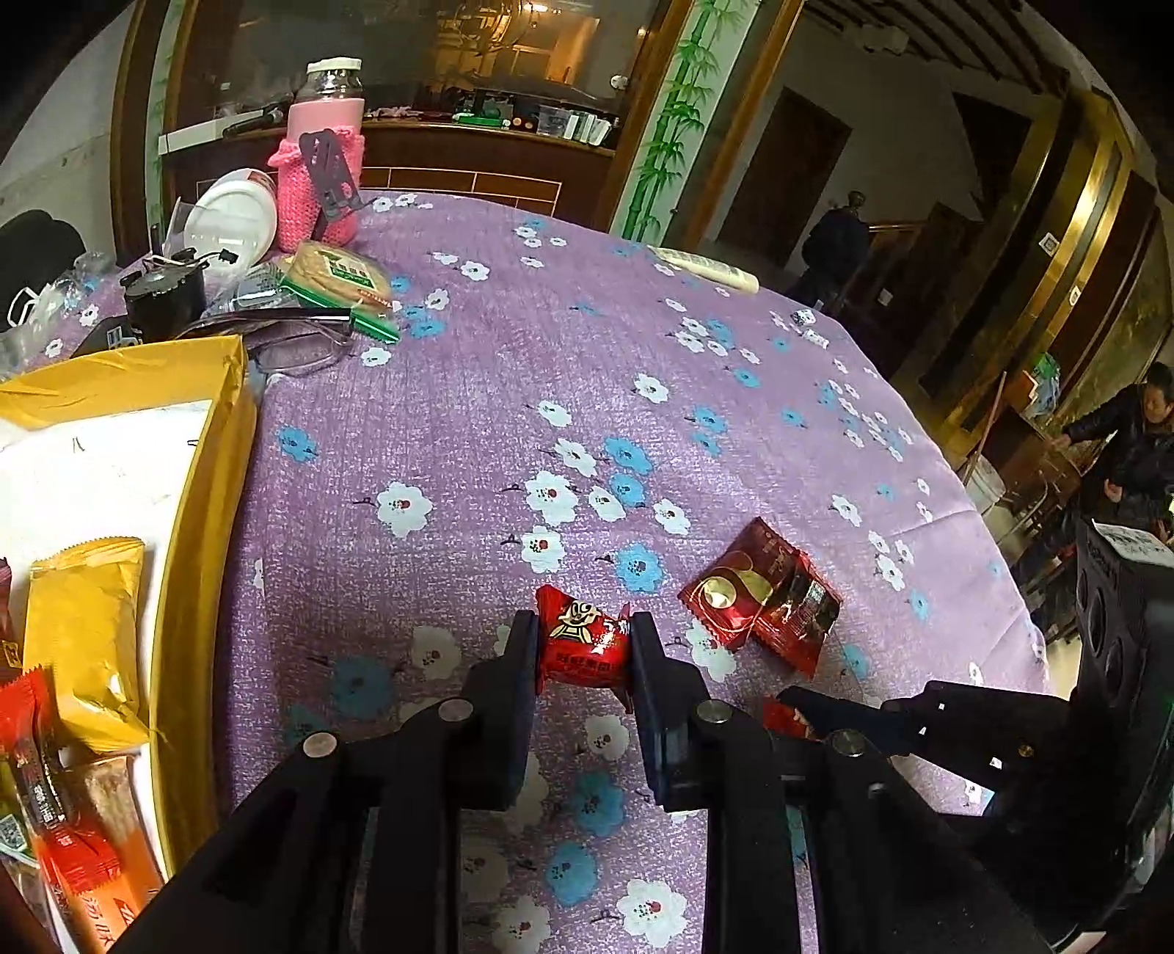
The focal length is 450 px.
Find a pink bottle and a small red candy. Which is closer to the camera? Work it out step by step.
Pink bottle: pixel (297, 198), depth ≈ 24.8 cm
Small red candy: pixel (582, 643), depth ≈ 10.7 cm
Depths: 10.7 < 24.8
Closer: small red candy
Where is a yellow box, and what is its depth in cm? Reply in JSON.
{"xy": [205, 514], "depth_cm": 10.9}
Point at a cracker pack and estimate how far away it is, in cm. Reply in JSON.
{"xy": [338, 275], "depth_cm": 21.9}
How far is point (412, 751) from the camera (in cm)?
6.5
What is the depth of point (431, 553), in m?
0.159
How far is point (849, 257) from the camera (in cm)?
219.2
